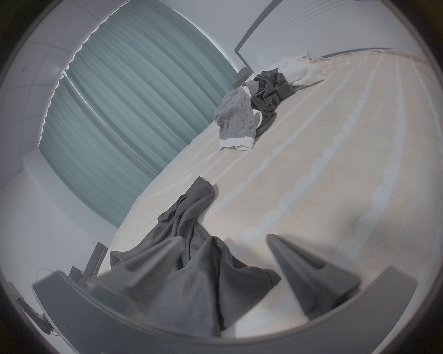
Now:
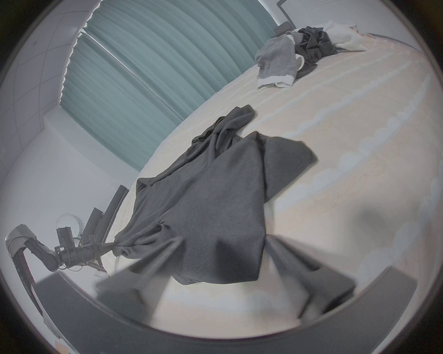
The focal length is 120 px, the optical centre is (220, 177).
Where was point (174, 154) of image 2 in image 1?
[145, 224]
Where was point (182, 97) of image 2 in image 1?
[155, 150]
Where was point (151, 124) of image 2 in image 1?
[126, 179]
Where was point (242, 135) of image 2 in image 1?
[203, 223]
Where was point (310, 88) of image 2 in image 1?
[272, 152]
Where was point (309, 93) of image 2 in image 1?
[271, 161]
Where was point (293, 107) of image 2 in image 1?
[255, 185]
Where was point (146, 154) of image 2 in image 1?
[123, 209]
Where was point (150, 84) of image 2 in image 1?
[124, 138]
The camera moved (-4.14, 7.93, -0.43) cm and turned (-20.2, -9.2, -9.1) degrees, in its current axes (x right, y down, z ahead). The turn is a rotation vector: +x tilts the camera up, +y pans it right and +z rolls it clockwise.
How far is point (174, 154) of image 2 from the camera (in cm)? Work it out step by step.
Match in image 1: (145, 224)
Lens distortion: too large to triangulate
Estimated depth ≈ 47.5 cm
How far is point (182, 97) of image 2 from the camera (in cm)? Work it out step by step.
Match in image 1: (155, 150)
Lens distortion: too large to triangulate
Estimated depth ≈ 134.0 cm
